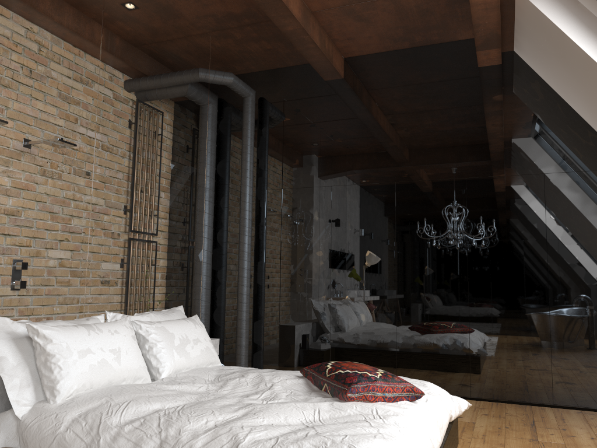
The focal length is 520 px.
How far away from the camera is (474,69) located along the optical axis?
16.2 ft

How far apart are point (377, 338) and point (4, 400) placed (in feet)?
10.7

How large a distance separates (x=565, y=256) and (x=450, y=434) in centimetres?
232

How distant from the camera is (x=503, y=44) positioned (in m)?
4.70

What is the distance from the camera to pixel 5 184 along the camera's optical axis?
115 inches

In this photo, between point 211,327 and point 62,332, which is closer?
point 62,332

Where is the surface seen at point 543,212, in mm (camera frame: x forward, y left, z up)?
(4561, -2158, 105)

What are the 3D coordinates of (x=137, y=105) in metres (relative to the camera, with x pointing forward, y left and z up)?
(3.98, 1.24, 0.91)

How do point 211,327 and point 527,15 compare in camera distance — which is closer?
point 527,15

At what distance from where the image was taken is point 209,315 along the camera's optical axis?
553cm

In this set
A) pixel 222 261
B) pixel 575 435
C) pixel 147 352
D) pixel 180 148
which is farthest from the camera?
pixel 222 261

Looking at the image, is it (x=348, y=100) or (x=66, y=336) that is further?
(x=348, y=100)

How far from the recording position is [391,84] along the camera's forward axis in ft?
17.1

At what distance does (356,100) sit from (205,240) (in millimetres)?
2174

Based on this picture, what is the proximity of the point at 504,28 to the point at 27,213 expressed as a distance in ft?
13.0

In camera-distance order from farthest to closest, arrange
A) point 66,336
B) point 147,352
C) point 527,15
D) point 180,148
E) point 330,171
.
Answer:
point 330,171 > point 180,148 > point 527,15 > point 147,352 > point 66,336

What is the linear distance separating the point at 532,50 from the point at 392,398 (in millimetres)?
3316

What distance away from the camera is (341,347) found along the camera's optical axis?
510cm

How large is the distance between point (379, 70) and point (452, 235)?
6.06 feet

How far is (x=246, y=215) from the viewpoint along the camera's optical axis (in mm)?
5398

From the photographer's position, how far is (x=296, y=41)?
4.62 meters

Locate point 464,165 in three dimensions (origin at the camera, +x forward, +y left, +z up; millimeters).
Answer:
(4858, -1564, 545)

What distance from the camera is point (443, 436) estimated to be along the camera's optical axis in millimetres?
2633
